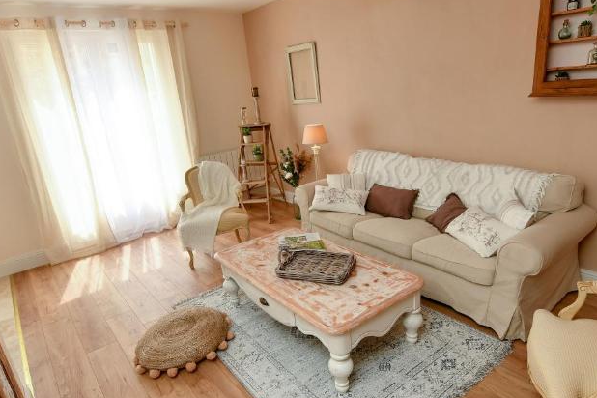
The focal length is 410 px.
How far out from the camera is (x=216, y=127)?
5.19m

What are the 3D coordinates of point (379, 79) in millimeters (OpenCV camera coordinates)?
(753, -1085, 3802)

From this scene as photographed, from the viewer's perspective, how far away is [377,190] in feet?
11.2

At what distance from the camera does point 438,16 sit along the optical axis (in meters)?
3.19

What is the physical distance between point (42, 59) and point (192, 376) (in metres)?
3.30

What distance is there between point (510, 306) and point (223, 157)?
12.8 ft

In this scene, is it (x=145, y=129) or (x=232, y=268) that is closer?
(x=232, y=268)

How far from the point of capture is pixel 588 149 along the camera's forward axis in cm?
255

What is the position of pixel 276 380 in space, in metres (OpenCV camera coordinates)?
(-0.11, 0.99, 2.15)

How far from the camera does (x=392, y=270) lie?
7.74ft

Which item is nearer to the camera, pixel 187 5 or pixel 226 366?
pixel 226 366

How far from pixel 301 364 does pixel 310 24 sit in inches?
136

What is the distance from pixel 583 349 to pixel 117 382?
2.36 meters

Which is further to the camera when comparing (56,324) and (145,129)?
(145,129)

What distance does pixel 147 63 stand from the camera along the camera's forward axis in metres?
4.52

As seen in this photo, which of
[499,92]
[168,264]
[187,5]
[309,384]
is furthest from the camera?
[187,5]

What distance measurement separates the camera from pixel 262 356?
7.74 ft

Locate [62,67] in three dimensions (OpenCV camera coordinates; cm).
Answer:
(-219, -121, 398)

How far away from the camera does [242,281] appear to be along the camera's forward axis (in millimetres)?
2663

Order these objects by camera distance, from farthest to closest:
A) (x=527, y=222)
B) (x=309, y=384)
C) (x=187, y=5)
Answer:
(x=187, y=5) → (x=527, y=222) → (x=309, y=384)

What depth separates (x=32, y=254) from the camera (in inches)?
162

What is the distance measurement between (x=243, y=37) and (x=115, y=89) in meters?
1.79

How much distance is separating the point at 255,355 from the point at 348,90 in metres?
2.79
